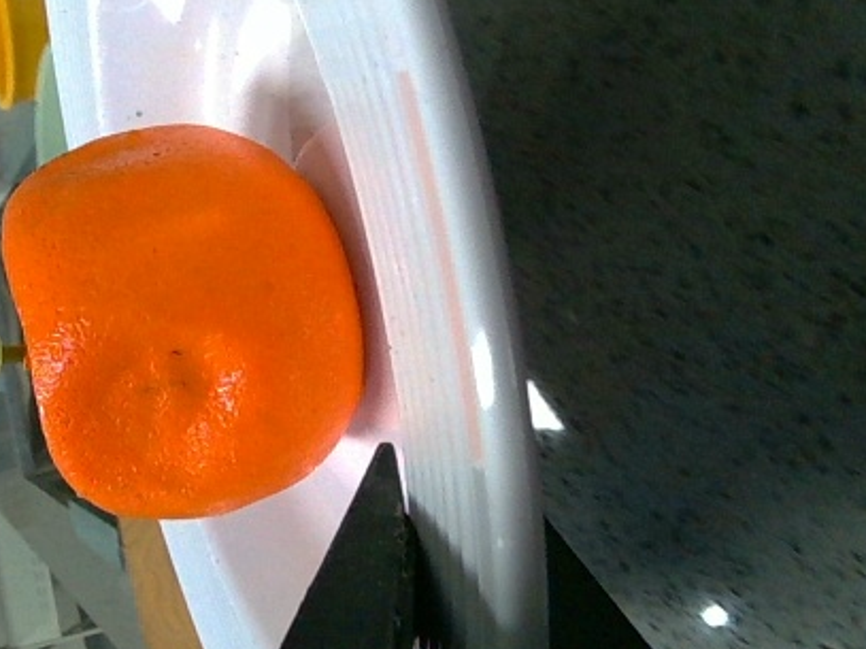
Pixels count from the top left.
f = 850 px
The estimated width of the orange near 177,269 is 5.3 cm.
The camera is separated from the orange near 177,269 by 13.3 cm.
